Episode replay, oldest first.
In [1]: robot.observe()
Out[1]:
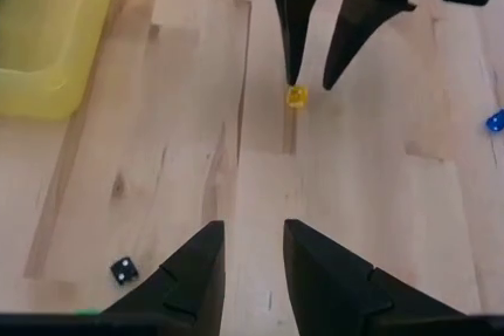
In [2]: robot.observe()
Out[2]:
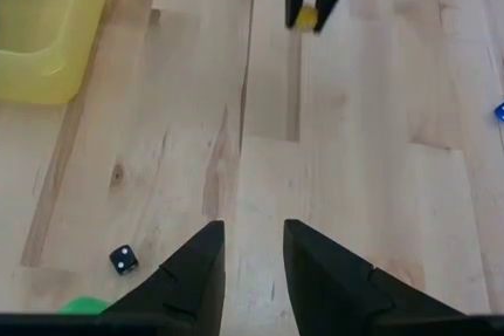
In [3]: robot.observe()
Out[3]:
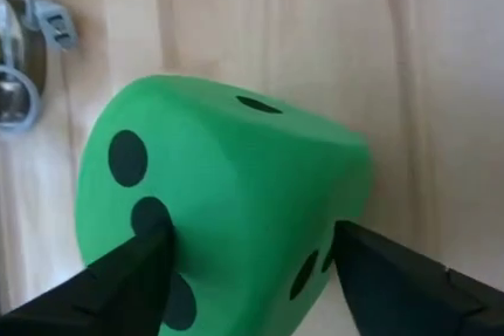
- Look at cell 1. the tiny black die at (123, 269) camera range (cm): 23.3
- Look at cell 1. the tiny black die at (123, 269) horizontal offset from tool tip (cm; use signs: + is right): -7.1
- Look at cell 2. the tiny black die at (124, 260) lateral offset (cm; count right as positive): -6.9
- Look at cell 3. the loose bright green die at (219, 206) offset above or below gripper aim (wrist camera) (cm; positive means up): 1.9
